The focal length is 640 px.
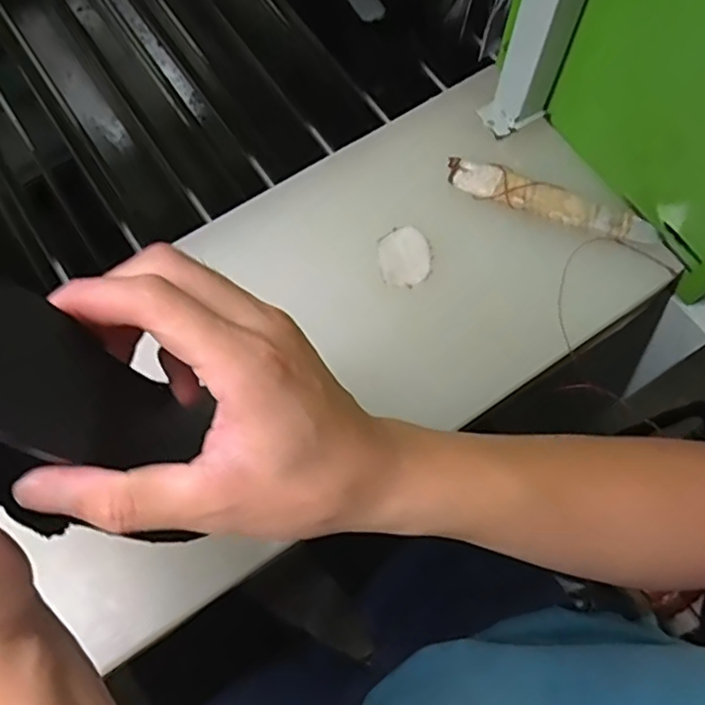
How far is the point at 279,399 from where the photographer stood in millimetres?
244

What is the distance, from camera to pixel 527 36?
0.47m

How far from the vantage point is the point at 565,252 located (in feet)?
1.59

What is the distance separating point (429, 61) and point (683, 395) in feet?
2.85

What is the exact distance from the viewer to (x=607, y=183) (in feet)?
1.66

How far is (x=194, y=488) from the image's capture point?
0.24 meters

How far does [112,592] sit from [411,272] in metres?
0.30

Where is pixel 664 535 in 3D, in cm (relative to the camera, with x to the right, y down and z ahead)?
(15.2, 8.9, 30.9)

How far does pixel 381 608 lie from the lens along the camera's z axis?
60.9 centimetres

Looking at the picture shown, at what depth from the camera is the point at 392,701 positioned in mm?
445

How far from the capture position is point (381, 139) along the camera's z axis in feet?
1.82

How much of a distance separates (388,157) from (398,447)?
0.32m

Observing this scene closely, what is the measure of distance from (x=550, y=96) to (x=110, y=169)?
21.50 inches

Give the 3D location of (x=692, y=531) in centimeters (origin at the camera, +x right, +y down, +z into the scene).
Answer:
(16.6, 8.8, 30.9)

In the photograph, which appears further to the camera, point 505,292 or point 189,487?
point 505,292

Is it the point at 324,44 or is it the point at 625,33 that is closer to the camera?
the point at 625,33

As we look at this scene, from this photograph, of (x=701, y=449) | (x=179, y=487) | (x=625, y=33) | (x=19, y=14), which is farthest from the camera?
(x=19, y=14)

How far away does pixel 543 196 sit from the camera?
492mm

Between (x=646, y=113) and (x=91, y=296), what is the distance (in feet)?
1.27

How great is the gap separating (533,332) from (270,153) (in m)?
0.53

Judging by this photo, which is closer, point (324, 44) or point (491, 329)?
point (491, 329)

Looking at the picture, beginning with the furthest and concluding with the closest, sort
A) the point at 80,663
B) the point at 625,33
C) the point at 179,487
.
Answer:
the point at 625,33 → the point at 80,663 → the point at 179,487

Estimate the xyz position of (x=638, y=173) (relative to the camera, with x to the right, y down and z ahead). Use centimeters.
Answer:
(21.2, -13.3, 47.6)
